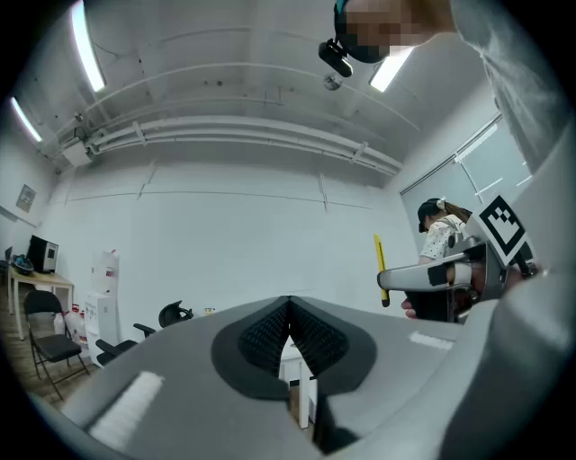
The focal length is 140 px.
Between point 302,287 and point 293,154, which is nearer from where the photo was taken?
point 302,287

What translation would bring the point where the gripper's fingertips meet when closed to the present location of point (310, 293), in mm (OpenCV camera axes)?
(239, 626, 1227)

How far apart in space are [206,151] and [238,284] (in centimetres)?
193.9

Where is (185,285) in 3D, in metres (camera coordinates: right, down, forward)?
(-0.978, 0.543, 1.072)

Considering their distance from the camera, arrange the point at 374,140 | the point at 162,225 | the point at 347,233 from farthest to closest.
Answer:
1. the point at 374,140
2. the point at 347,233
3. the point at 162,225

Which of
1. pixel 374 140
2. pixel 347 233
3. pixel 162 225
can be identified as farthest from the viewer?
pixel 374 140

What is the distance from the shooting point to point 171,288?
3.341 ft

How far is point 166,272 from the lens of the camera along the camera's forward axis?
1.06 metres

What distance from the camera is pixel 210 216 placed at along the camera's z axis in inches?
54.31

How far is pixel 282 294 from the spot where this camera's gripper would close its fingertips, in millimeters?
1306

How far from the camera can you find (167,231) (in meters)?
1.20

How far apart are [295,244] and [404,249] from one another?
1.90 m

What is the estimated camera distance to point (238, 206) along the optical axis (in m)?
1.51

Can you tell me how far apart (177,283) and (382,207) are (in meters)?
3.11

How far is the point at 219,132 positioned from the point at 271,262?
1627 mm

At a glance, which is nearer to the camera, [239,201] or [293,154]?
[239,201]

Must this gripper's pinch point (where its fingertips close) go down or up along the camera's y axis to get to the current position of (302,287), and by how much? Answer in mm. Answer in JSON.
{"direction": "down", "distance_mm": 554}

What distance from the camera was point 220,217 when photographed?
1.41m

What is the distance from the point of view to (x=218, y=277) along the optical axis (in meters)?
1.19

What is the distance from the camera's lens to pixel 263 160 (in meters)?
1.87

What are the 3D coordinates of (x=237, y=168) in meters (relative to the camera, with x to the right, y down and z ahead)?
(-0.691, -0.838, 1.711)

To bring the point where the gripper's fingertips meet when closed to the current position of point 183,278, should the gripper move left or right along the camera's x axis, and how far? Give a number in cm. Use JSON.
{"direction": "left", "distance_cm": 102.4}

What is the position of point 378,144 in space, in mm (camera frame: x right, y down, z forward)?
(1807, -1695, 2135)

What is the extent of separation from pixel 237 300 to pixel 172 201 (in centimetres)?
136.4

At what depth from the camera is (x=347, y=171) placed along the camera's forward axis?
7.449ft

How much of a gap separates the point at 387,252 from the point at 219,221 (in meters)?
2.37

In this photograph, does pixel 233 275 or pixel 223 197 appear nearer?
pixel 233 275
